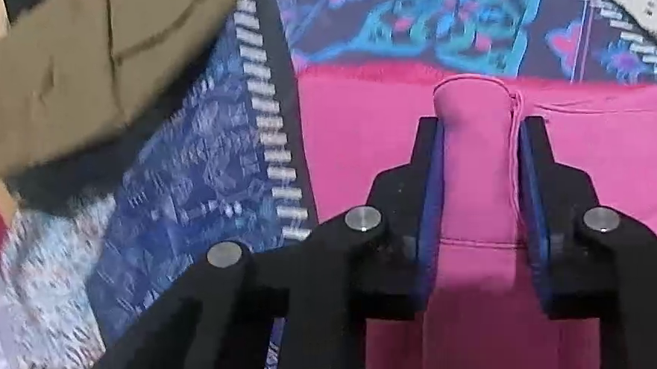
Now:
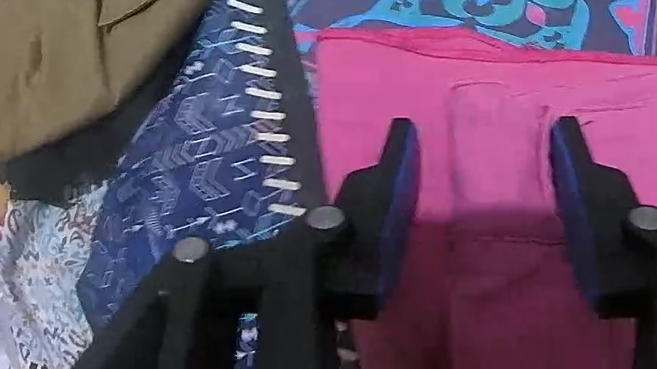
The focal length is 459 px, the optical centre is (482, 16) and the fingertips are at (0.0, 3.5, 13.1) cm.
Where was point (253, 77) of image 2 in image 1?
[257, 95]
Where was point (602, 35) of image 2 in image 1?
[538, 58]
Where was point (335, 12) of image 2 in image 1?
[324, 42]
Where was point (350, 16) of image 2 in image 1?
[337, 46]
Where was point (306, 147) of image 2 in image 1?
[300, 153]
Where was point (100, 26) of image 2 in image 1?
[111, 56]
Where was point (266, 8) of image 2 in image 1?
[267, 37]
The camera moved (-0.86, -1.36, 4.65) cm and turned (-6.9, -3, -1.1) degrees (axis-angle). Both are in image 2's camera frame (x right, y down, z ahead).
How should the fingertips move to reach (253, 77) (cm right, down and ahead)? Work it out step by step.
In image 1: (257, 95)
Lens distortion: large, but it mostly cancels out here
Without the rotation = (257, 95) rotated by (6.9, 3, 1.1) degrees = (288, 34)
Disparity in y = 34 - 77 = -43 px
Pixels from centre = 34 - 16 = 18 px
Depth = (focal length × move down - pixels from centre × move ahead) / disparity = (459 × (-1.36) - 18 × 4.65) / (-43) = (-624.24 - 83.7) / (-43) = -707.94 / (-43) = 16.5 cm
Right of the camera ≈ -9.1 cm
Down from the camera ≈ 2.4 cm
From the fingertips = (right, down, depth) - fingertips = (-9.1, 2.4, 16.5) - (0.0, 3.5, 13.1) = (-9.1, -1.1, 3.4) cm
Between the fingers? no
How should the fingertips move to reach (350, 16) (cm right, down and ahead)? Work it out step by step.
In image 1: (337, 46)
Lens distortion: small
Without the rotation = (337, 46) rotated by (6.9, 3, 1.1) degrees = (363, -12)
Disparity in y = -12 - 16 = -28 px
Pixels from centre = -12 - 16 = -28 px
Depth = (focal length × move down - pixels from centre × move ahead) / disparity = (459 × (-1.36) - (-28) × 4.65) / (-28) = (-624.24 - (-130.2)) / (-28) = -494.04 / (-28) = 17.6 cm
Right of the camera = (x - centre x) × depth / focal length = (350 - 482) × 17.6 / 459 = -5.1 cm
Down from the camera = (y - centre y) × depth / focal length = (16 - 16) × 17.6 / 459 = 0.0 cm
From the fingertips = (right, down, depth) - fingertips = (-5.1, 0.0, 17.6) - (0.0, 3.5, 13.1) = (-5.1, -3.5, 4.5) cm
Between the fingers? no
